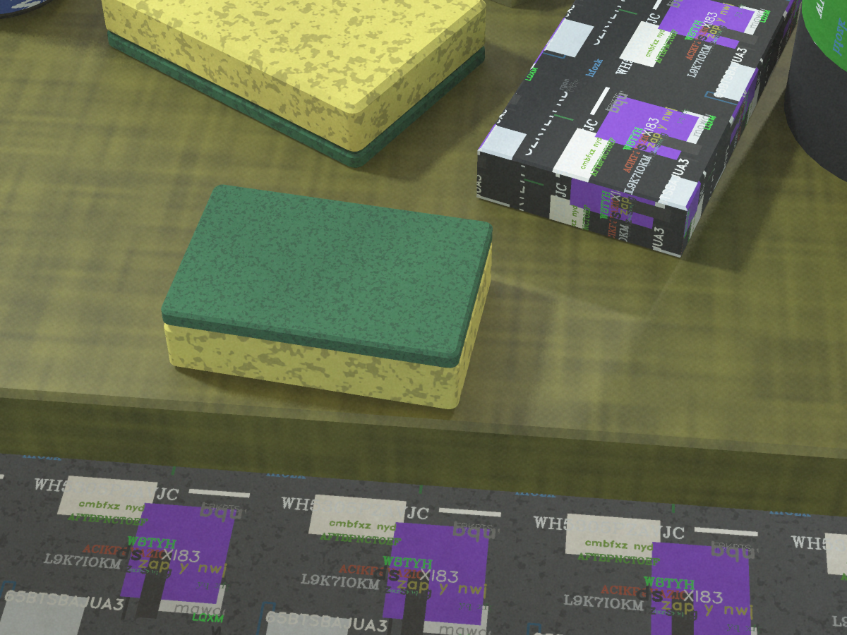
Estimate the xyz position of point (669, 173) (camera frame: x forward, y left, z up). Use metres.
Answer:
(0.530, -0.075, 0.044)

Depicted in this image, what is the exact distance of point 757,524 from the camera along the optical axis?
1.35 meters

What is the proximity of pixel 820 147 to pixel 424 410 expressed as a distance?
16.5 cm

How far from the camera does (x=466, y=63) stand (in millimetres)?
592

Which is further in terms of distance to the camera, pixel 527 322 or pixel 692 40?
pixel 692 40

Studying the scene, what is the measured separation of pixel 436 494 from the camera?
1376mm

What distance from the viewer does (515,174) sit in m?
0.54

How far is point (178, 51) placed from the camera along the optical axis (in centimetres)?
58.4

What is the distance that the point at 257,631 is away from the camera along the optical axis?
1.29 meters

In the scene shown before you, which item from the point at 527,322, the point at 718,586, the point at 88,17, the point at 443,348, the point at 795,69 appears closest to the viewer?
the point at 443,348

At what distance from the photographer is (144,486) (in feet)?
4.54

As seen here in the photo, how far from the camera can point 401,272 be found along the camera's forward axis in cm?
49.7

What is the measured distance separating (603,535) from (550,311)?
0.85 metres

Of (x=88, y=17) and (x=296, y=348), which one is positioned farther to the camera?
(x=88, y=17)

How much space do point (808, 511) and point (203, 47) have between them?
0.804 ft

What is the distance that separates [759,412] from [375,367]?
109 mm

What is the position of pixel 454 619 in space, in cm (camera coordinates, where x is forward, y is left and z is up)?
(129.5, -2.3, -22.5)
